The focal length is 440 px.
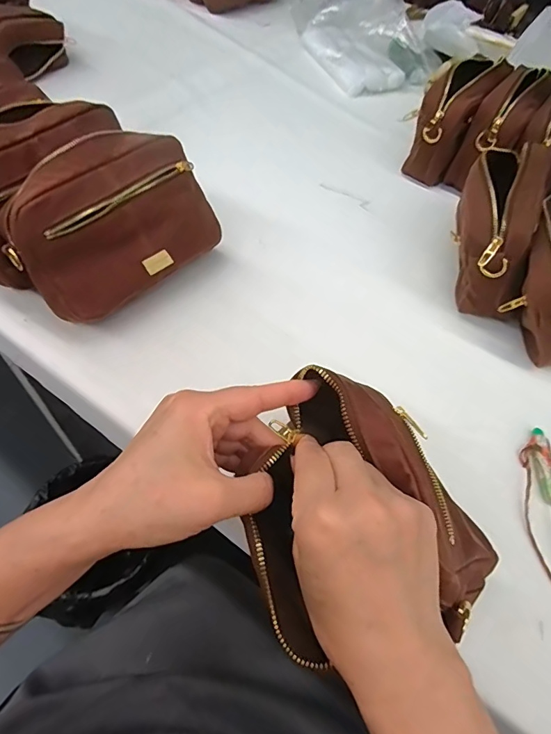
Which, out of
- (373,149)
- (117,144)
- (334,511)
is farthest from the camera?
(373,149)

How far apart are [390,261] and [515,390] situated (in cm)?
21.2

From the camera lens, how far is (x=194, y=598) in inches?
18.91

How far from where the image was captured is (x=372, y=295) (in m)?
0.52

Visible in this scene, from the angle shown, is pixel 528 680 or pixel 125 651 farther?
pixel 125 651

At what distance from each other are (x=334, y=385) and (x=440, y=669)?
14.6 cm

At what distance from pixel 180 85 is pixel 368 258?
1.603 ft

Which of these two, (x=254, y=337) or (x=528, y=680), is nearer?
(x=528, y=680)

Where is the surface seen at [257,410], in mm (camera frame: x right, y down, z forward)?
(-11, 26, 266)

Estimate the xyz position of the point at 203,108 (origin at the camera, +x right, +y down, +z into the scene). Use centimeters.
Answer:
(-11.7, -42.1, 71.7)

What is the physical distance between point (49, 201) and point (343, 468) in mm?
310

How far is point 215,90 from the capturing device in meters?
0.76

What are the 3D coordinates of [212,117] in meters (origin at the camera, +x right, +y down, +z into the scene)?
(-0.100, -0.395, 0.697)

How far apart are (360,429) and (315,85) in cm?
77.9

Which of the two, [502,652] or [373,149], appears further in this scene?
[373,149]

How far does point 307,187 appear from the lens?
0.62 meters

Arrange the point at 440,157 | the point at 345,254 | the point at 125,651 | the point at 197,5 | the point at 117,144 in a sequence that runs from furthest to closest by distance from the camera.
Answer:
the point at 197,5, the point at 440,157, the point at 345,254, the point at 125,651, the point at 117,144

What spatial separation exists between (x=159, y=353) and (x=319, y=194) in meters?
0.33

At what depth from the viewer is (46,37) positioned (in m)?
0.73

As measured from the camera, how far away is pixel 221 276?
48.9 cm

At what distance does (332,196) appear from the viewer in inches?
24.19

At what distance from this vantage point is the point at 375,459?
0.25 m

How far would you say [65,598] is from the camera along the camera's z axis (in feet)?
2.50
